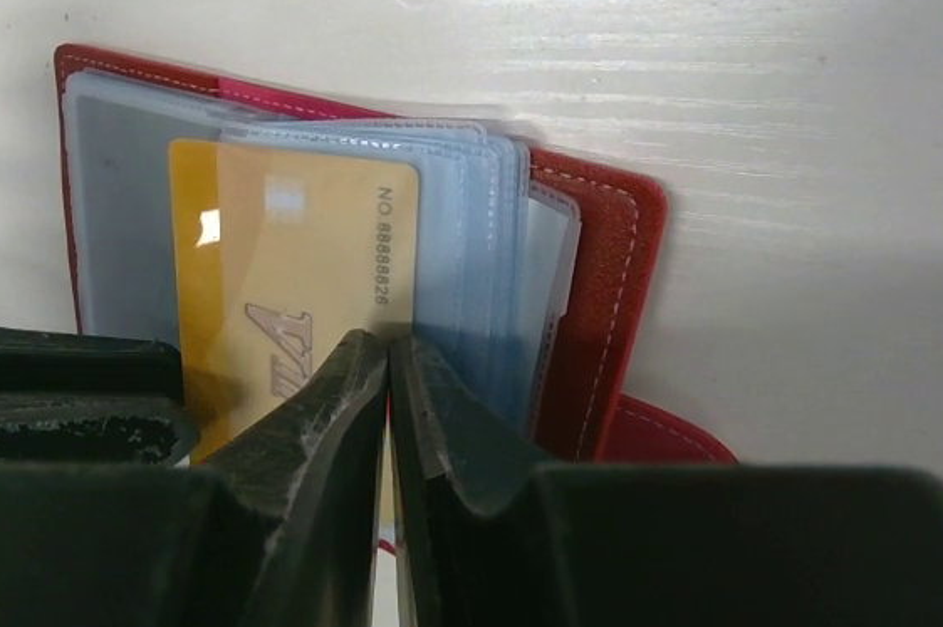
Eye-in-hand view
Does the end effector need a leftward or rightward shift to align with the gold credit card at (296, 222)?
left
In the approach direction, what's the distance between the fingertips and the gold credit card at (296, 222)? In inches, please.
0.9 inches
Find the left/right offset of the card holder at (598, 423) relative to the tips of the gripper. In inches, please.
1.5 inches to the right
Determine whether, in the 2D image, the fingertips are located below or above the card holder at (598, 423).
above
